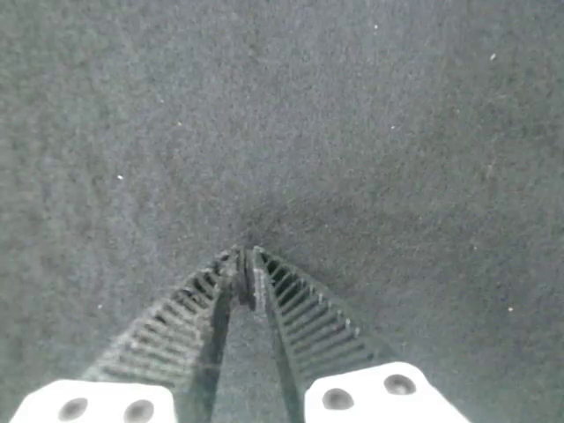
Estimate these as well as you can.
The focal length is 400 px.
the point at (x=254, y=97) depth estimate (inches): 4.8
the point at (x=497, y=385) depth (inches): 5.5
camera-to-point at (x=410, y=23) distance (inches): 4.7
